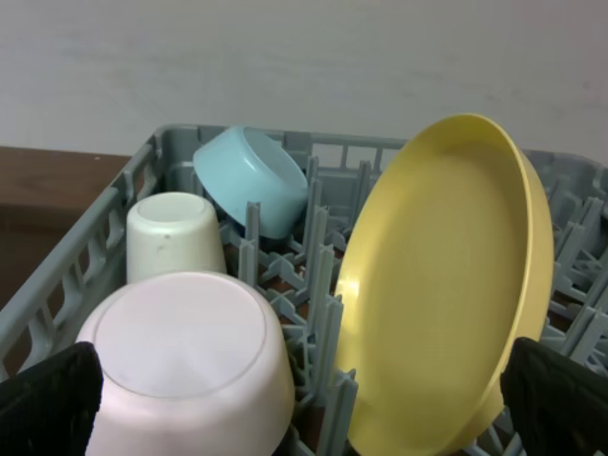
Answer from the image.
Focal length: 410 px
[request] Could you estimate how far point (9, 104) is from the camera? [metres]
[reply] 0.563 metres
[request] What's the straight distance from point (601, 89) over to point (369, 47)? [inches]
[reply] 12.9 inches
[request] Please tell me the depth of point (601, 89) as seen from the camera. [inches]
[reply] 22.3 inches
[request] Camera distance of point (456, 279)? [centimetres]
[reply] 22.5 centimetres
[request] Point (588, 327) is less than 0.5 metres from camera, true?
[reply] yes
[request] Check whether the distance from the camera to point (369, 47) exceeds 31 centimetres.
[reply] yes
